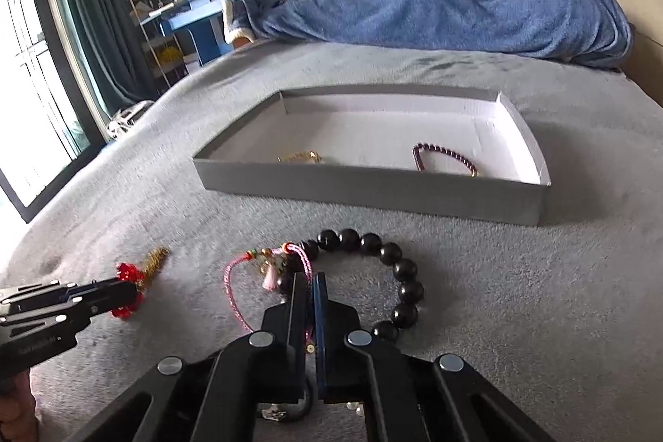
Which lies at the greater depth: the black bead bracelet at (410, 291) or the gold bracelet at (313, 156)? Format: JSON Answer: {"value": "gold bracelet"}
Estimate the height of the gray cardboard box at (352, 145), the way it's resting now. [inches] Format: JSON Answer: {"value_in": 1.5}
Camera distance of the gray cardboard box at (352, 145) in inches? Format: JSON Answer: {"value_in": 11.3}
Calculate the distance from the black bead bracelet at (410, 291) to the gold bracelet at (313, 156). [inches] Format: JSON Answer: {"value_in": 6.6}
